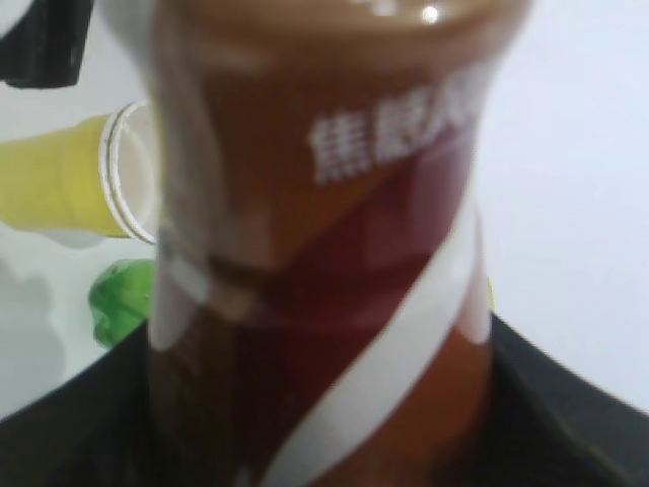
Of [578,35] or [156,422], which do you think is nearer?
[156,422]

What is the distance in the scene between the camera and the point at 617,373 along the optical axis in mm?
466

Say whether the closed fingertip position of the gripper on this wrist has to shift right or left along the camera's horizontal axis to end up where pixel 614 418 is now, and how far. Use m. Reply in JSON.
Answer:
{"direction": "right", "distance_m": 0.040}

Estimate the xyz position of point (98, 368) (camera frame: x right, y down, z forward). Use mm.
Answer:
(-39, 24, 85)

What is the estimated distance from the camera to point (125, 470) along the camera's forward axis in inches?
3.01

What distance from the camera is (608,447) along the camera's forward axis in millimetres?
61

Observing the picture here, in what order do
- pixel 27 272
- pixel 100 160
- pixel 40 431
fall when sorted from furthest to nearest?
1. pixel 27 272
2. pixel 100 160
3. pixel 40 431

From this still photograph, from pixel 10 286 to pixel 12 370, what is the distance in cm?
4.8

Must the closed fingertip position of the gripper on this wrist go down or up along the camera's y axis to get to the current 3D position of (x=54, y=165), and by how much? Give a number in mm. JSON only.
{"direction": "up", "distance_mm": 52}

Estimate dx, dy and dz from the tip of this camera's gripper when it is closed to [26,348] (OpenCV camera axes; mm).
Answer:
(-174, 47, 172)

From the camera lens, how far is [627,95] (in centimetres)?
44.0

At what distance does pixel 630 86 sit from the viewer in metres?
0.439

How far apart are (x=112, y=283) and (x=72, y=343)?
1.72 inches

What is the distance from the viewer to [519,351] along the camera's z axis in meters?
0.089

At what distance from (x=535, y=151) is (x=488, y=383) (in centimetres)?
41.2

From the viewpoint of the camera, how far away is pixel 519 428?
0.251ft

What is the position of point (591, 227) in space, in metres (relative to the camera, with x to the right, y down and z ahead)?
(0.243, 0.002, 0.460)

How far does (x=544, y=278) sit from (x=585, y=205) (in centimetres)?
7.6

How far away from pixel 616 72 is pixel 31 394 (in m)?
0.506

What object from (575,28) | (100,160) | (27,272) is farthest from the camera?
(575,28)

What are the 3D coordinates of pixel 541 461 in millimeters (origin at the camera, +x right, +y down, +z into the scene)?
(30, 33, 69)

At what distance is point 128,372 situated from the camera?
84 mm

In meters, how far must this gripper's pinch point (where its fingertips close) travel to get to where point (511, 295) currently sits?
0.388

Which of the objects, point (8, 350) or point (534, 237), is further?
point (534, 237)

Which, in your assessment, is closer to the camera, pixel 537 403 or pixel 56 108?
pixel 537 403

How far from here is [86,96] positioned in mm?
371

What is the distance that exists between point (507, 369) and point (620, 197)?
442 millimetres
